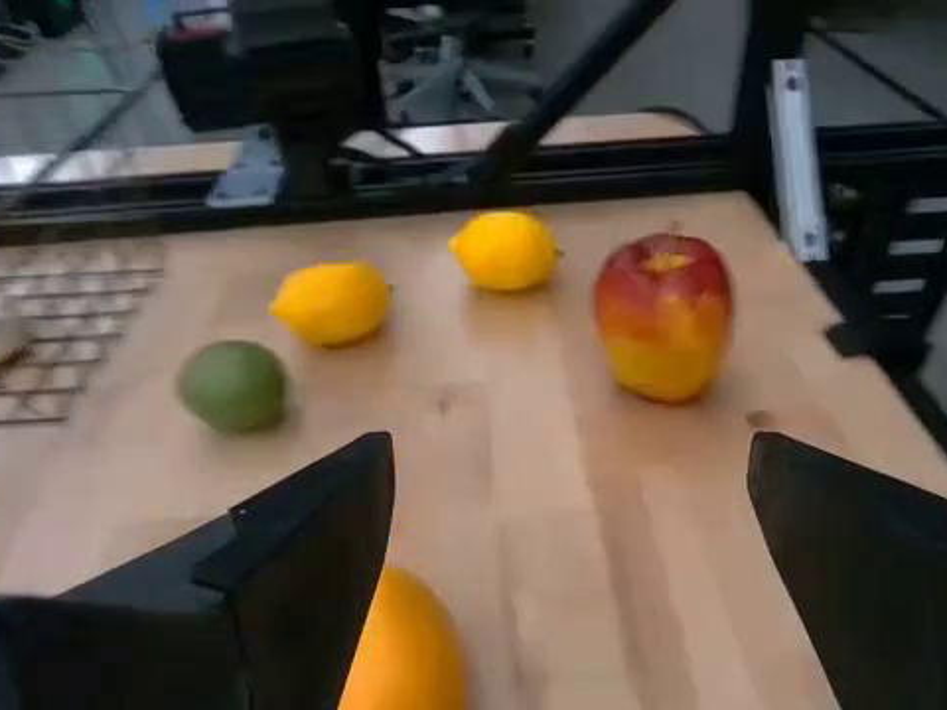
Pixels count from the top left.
Determine which of the apple and the lime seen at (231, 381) is closer to the gripper's fingertips and name it.
A: the lime B: the apple
B
In camera terms, the target is the lemon seen at (504, 249): what left/right, up/down and forward/back move should the apple seen at (661, 286) make to get there?
A: 0.08 meters right, 0.04 meters down, 0.10 meters forward B: 0.08 meters left, 0.04 meters up, 0.10 meters forward C: 0.08 meters right, 0.04 meters up, 0.10 meters forward D: 0.08 meters left, 0.04 meters down, 0.10 meters forward
B
